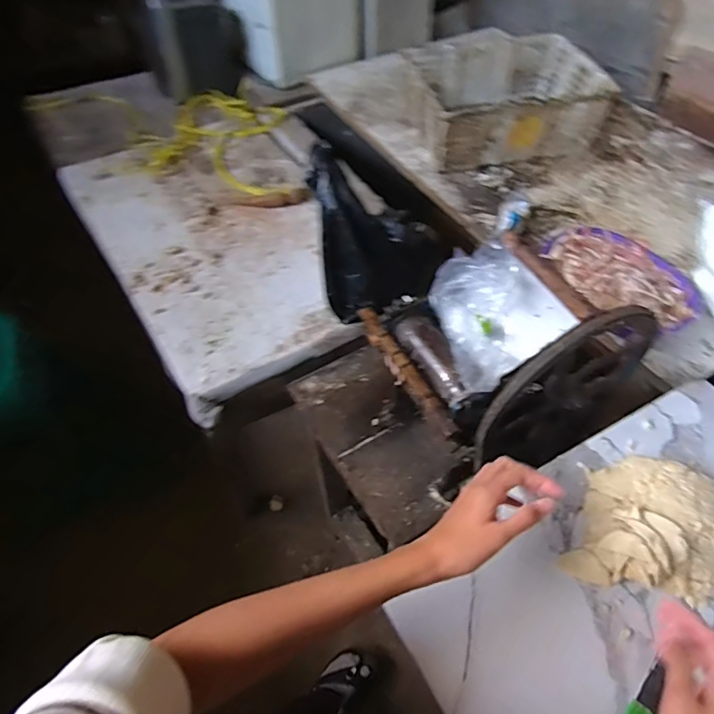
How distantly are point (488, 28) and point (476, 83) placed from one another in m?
0.493

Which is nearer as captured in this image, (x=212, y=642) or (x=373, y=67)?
(x=212, y=642)

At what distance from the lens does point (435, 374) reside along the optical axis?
647 mm

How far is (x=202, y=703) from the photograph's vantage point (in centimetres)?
34.8

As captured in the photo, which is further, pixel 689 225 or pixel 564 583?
pixel 689 225

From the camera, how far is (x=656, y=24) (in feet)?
4.558

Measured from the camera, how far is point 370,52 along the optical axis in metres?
1.655

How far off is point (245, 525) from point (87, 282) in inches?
28.99

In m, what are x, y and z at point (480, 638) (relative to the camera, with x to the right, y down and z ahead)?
(0.115, 0.261, 0.451)

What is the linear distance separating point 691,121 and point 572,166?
419mm

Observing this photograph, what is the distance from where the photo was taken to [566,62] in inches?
56.20

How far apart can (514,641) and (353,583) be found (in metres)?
0.188

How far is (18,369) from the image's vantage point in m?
1.131

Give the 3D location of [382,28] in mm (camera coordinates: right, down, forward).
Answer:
(81, -1034, 1635)

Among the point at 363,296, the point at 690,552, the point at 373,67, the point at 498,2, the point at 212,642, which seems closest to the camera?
the point at 212,642

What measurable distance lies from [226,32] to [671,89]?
4.244 ft

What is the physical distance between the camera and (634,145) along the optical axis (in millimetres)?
1362

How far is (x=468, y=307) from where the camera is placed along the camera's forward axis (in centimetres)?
67.2

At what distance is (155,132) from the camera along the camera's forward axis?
154.6cm

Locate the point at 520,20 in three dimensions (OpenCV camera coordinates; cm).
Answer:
(55.7, -113.8, 174.4)

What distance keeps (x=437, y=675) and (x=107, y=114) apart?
1.705 metres

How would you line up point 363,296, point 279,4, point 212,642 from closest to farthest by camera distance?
point 212,642 < point 363,296 < point 279,4

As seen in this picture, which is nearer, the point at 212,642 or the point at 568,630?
the point at 212,642
